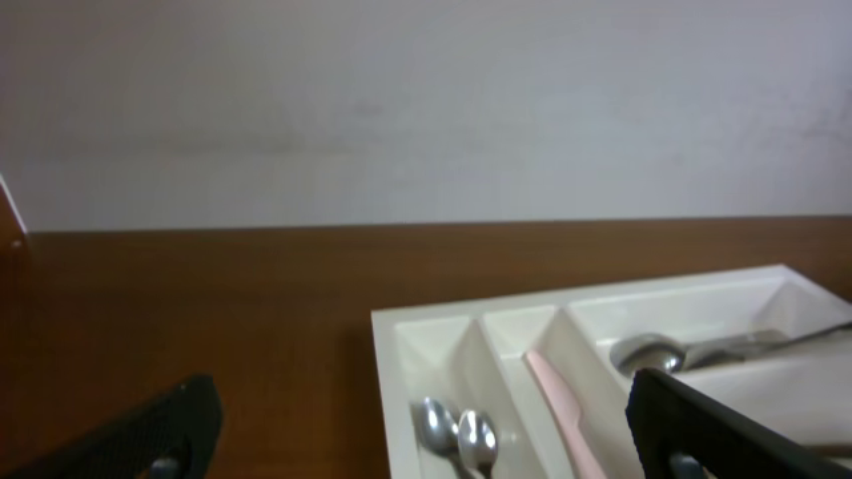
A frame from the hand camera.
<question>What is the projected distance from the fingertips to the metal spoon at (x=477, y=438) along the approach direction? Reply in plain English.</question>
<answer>Projected onto the approach axis, the distance from the fingertips to the metal spoon at (x=477, y=438) comes to 0.142 m.</answer>
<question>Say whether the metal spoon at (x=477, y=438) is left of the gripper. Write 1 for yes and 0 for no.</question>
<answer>0</answer>
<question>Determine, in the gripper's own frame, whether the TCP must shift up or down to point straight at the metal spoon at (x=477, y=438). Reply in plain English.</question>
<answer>In the end effector's frame, the vertical direction toward the metal spoon at (x=477, y=438) is down.</answer>
